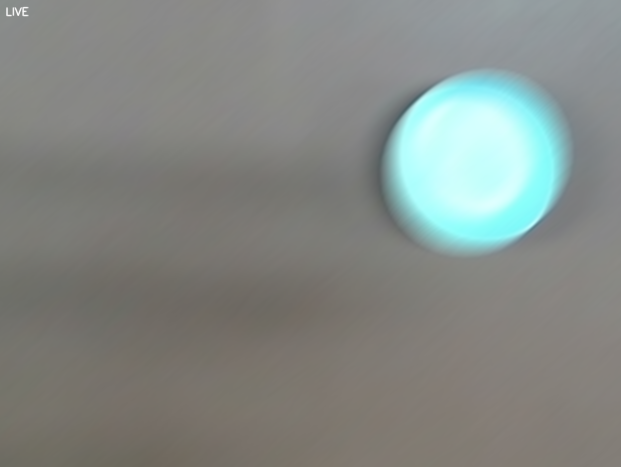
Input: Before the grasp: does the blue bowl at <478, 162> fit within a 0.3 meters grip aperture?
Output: yes
